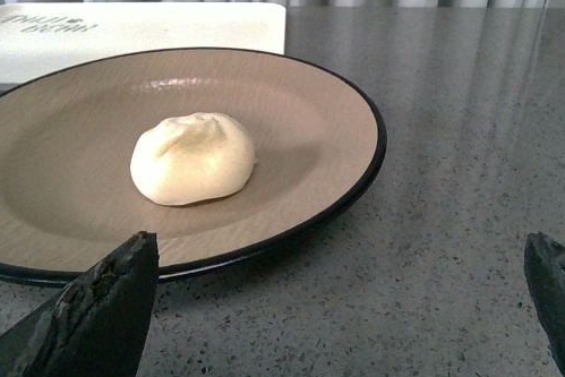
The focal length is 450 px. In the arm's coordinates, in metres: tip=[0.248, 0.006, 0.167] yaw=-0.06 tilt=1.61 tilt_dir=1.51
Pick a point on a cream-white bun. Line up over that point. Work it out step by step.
Cream-white bun: at (196, 156)
Where the gripper would land: below the picture
Error right in the picture ≈ -0.054 m
Error up in the picture ≈ 0.104 m
Picture right, in the arm's axes = (cos(yaw), sin(yaw)) = (cos(-0.06), sin(-0.06)) = (0.998, -0.060)
Picture up, in the arm's axes = (-sin(yaw), cos(yaw)) = (0.060, 0.998)
Move = error right · picture right + error up · picture up = -0.054 · (0.998, -0.060) + 0.104 · (0.060, 0.998) = (-0.048, 0.107) m
Goal = tip + move = (0.248, 0.006) + (-0.048, 0.107) = (0.200, 0.113) m
Distance to move = √((-0.048)² + 0.107²) = 0.117 m
Lined up to begin with (within 0.02 m)? 0.117 ≥ 0.02, so no
